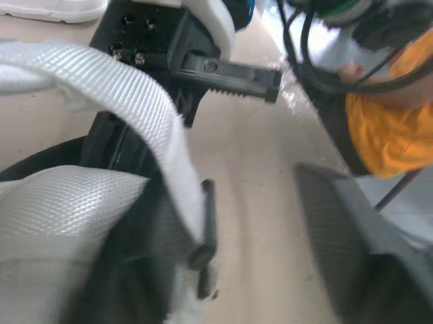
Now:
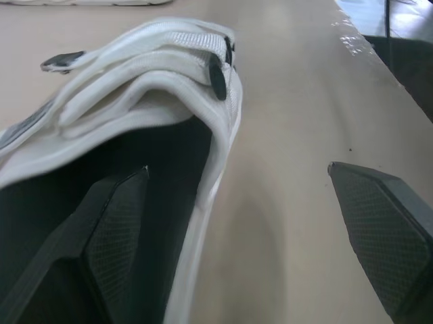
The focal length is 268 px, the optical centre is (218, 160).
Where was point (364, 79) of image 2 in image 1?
[320, 155]
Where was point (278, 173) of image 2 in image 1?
out of view
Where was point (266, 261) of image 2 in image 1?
out of view
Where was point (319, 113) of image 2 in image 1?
[280, 218]
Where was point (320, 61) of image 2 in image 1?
[274, 126]
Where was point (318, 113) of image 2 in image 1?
[279, 218]
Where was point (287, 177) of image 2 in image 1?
out of view
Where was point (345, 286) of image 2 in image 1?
out of view
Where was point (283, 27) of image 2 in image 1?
hidden
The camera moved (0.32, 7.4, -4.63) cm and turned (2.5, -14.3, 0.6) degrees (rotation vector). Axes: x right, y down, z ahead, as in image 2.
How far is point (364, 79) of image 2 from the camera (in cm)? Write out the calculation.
Match in image 1: (320, 155)
Lens distortion: small
Without the rotation = (320, 155) rotated by (-2.5, 14.3, -0.6) degrees = (407, 165)
Parallax in y = 165 - 79 = 86 px
Pixels from centre = 165 - 160 = 5 px
Depth = (focal length × move down - pixels from centre × move ahead) / parallax = (268 × 7.4 - 5 × (-4.63)) / 86 = (1983.2 - (-23.15)) / 86 = 2006.35 / 86 = 23.3 cm
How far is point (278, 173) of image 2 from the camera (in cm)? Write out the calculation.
Match in image 1: out of view, so can't triangulate
Estimated depth ≈ 14.7 cm
